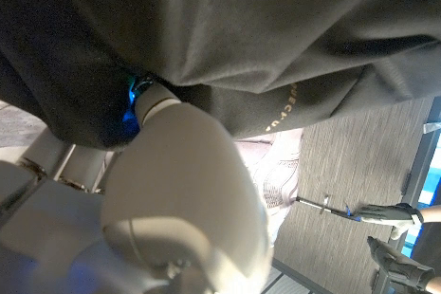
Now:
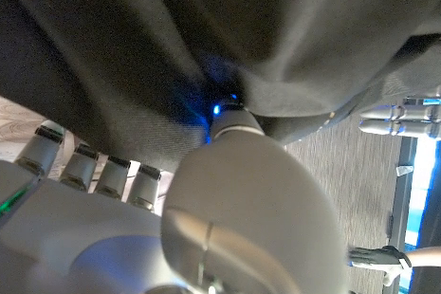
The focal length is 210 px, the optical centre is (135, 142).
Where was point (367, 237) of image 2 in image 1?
[380, 194]
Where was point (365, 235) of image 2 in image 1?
[378, 192]
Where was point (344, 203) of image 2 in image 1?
[361, 161]
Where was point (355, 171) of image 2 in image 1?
[377, 128]
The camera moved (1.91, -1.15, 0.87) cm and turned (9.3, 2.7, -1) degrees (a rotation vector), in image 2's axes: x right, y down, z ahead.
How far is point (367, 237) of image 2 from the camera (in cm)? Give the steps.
Match in image 1: (380, 194)
Lens distortion: small, but non-square pixels can throw off triangulation
Depth by eye ≈ 151.2 cm
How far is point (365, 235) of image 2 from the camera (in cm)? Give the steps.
Match in image 1: (378, 192)
Lens distortion: small, but non-square pixels can throw off triangulation
Depth by eye ≈ 151.9 cm
